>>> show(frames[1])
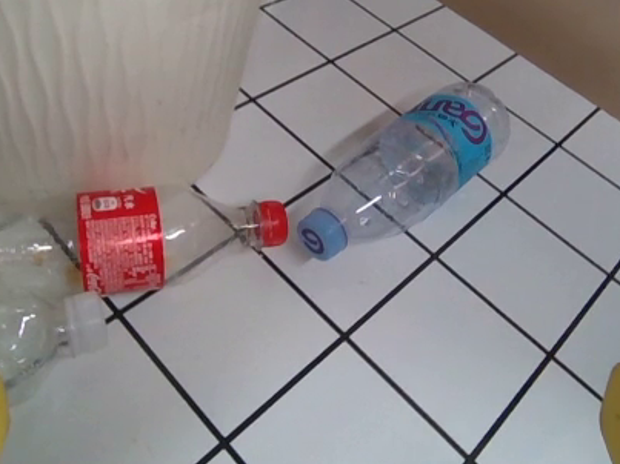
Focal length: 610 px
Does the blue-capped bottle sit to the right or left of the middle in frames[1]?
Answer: right
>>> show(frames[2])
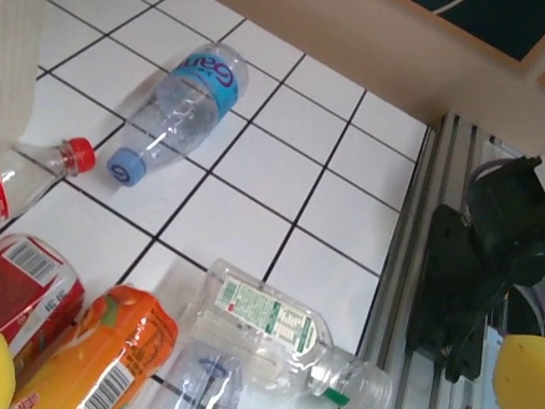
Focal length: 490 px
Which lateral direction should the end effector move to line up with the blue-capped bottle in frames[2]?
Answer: left
